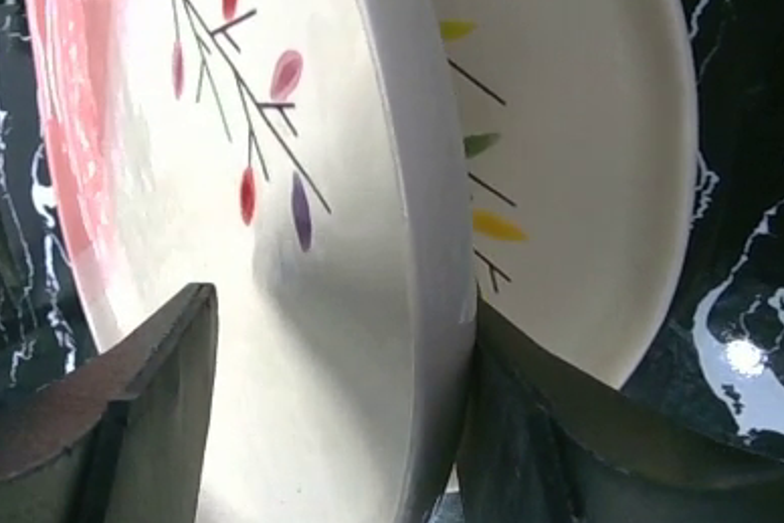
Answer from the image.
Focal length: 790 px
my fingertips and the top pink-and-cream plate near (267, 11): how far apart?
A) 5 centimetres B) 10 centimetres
A) 5 centimetres
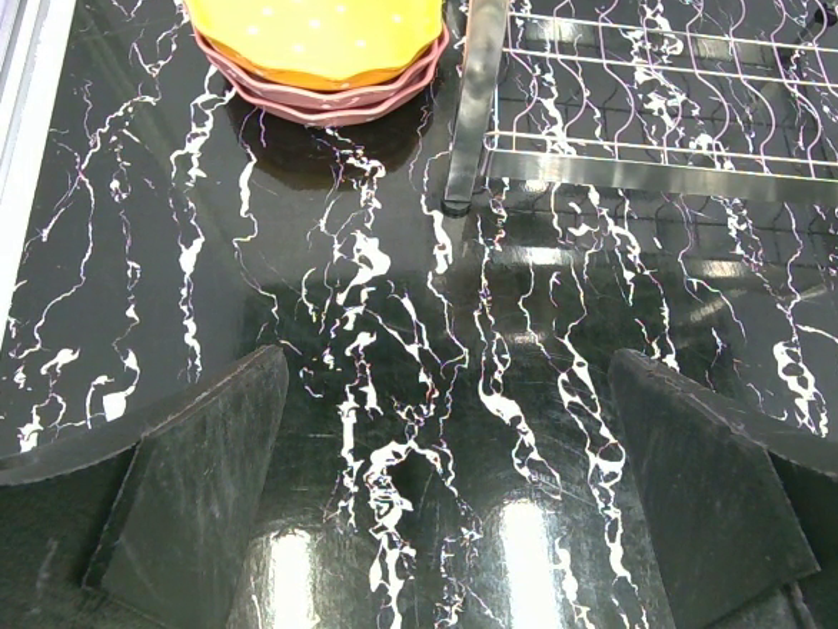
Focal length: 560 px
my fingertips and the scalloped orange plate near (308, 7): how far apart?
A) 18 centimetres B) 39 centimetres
B) 39 centimetres
